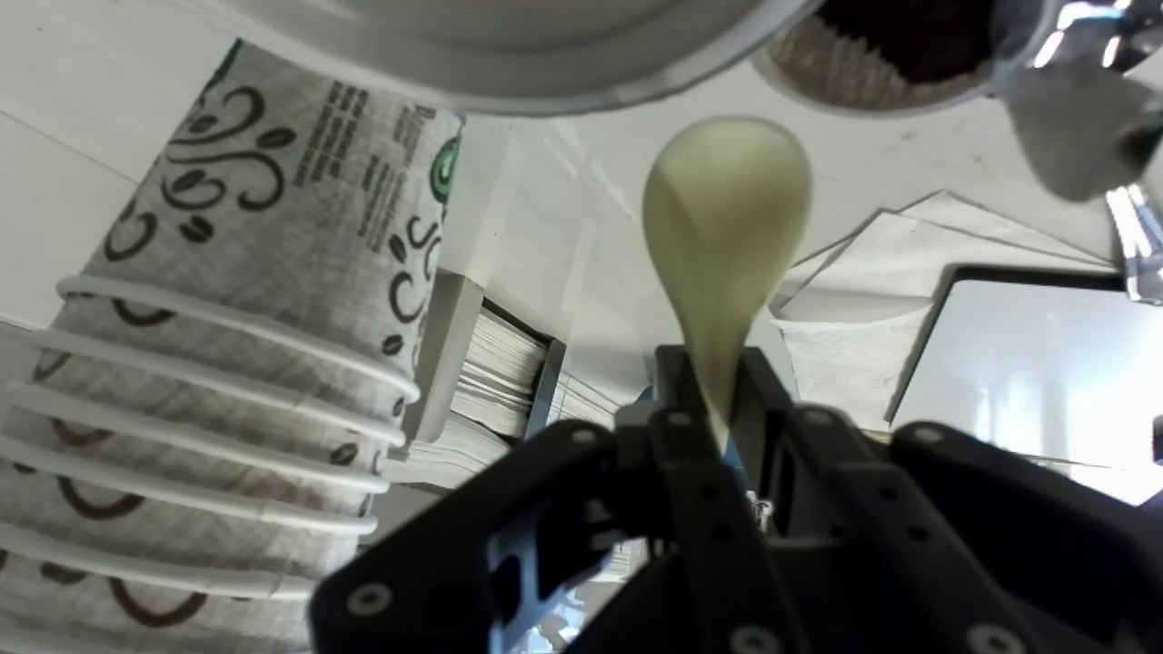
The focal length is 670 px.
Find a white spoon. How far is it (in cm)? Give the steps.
Position in the image: (727, 199)
Endpoints: (646, 248), (772, 295)
Apparent size = √((772 - 646)² + (295 - 248)²) = 134 px
Physical size ≈ 3.2 cm
Distance = focal length × physical size / apparent size = 670 × 3.2 / 134 = 16.0 cm
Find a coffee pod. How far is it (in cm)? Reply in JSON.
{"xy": [872, 64], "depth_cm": 12.5}
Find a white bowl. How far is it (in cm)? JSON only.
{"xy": [545, 64], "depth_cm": 13.5}
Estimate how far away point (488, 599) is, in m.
0.086
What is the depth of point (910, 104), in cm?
12.8
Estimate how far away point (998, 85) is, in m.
0.114
